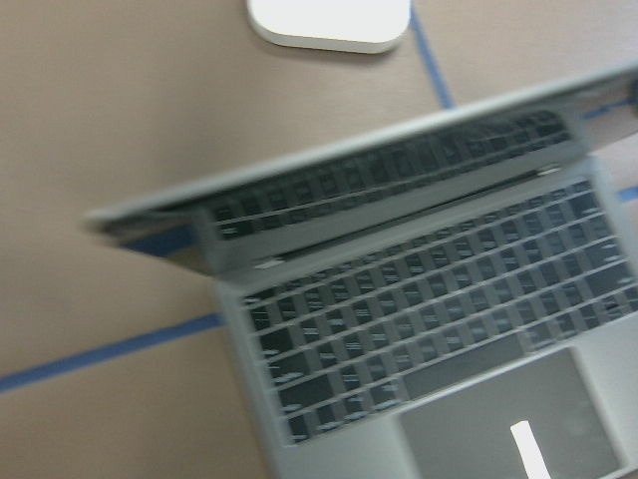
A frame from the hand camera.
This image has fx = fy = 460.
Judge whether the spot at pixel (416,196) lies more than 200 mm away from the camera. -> Yes.
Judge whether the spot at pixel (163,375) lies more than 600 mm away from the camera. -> No.
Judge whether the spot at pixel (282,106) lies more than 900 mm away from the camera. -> No.
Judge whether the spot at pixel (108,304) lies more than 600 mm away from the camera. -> No.
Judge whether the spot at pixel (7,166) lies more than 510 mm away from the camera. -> No.
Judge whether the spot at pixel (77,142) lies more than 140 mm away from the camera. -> Yes.
